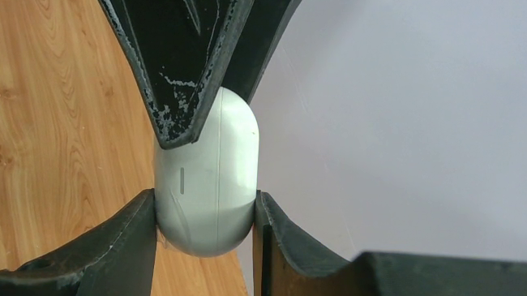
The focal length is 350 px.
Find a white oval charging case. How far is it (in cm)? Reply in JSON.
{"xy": [207, 186], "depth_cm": 12.4}
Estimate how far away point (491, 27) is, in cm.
50.3
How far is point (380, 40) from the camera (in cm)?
58.5
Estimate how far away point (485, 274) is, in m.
0.032
